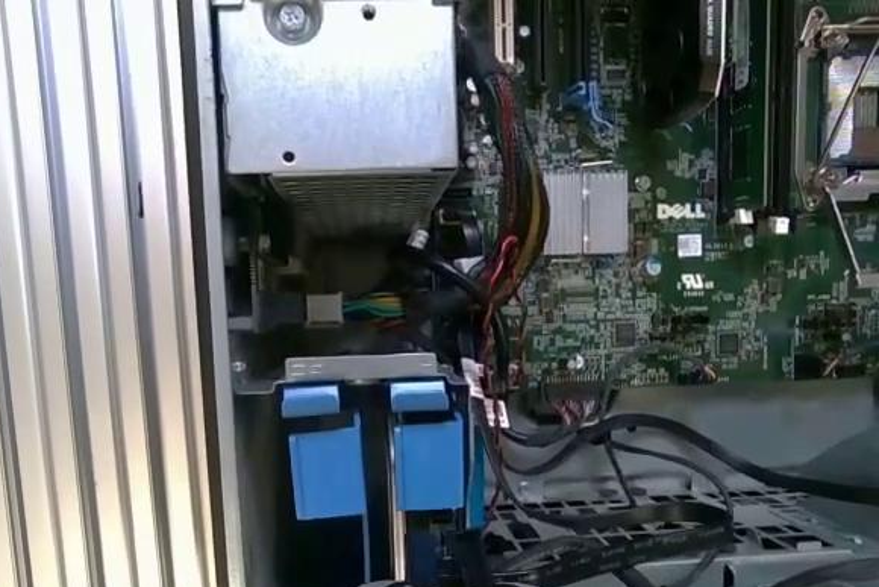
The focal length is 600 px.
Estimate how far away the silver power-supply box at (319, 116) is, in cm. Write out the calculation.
Actual span ≈ 6.2 cm
Opposite edges: (225, 119), (457, 114)
Span in the image = √((457 − 225)² + (119 − 114)²) = 232 px
Depth = focal length × actual span ÷ span in the image = 600 × 6.2 ÷ 232 = 16.0 cm
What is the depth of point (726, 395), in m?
0.338
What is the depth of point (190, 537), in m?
0.333
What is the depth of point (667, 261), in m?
0.316
